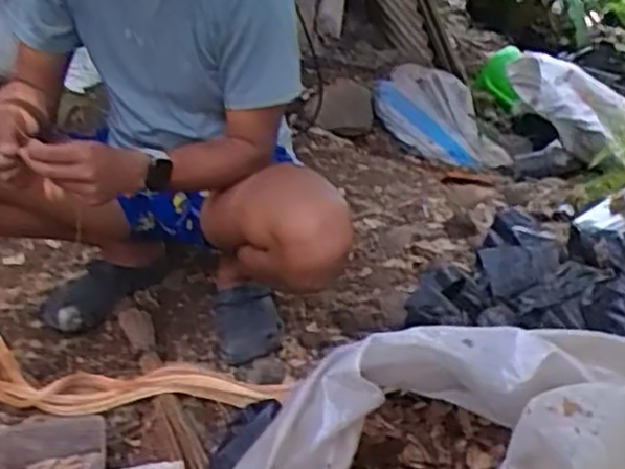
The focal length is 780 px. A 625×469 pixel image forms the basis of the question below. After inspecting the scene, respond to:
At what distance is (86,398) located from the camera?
1195 millimetres

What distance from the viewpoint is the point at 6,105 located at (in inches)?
45.59

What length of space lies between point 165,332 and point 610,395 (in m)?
0.842

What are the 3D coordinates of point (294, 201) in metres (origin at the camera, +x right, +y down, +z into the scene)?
(-0.023, -0.042, 0.995)

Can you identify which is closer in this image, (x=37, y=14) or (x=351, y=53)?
(x=37, y=14)

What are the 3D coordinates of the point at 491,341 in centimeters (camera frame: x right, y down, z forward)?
(17.2, 10.3, 74.8)

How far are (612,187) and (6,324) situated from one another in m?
1.215

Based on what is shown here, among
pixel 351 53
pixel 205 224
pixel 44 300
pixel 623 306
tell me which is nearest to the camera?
pixel 623 306

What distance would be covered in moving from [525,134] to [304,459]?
79.92 inches

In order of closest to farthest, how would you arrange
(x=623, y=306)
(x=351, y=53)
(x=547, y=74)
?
(x=623, y=306) → (x=547, y=74) → (x=351, y=53)

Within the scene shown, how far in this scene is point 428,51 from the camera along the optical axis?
8.447 feet

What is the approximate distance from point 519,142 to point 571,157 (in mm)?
166

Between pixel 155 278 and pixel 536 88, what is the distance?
1.428m

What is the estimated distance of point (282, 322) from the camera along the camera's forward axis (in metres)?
1.327

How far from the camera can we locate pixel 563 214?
5.308 ft

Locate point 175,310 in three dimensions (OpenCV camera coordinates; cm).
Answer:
(-24.5, 13.6, 140.3)

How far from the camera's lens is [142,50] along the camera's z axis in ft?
3.939

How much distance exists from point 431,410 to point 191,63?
0.631 meters

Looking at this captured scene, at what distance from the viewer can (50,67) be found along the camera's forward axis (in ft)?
4.163

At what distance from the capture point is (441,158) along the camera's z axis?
7.638ft

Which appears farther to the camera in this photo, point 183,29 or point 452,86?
point 452,86

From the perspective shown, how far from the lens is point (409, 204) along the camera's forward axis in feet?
5.791

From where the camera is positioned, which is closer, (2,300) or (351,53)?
(2,300)
